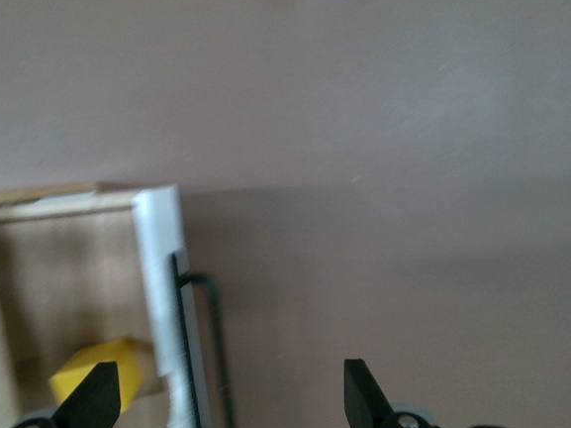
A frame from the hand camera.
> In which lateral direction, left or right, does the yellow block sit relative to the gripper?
left
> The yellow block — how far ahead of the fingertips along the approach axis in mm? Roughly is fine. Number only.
181
